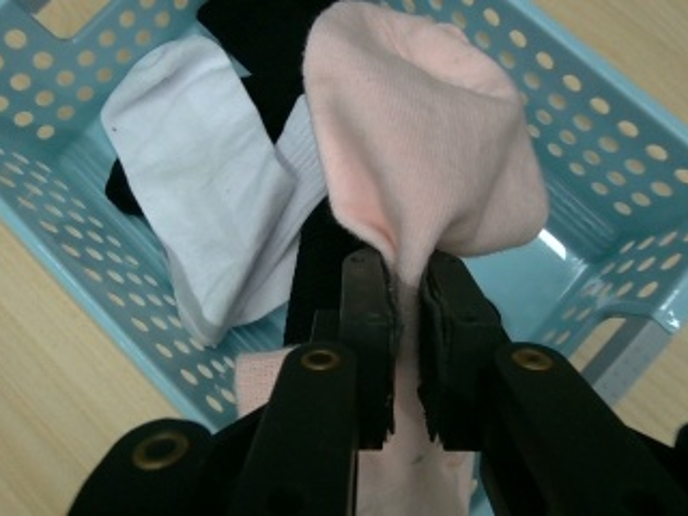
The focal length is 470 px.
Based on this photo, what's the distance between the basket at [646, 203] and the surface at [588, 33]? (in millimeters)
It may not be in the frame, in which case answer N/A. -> That's roughly 120 mm.
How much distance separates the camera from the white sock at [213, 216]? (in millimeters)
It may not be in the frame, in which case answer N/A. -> Estimated at 238 mm.
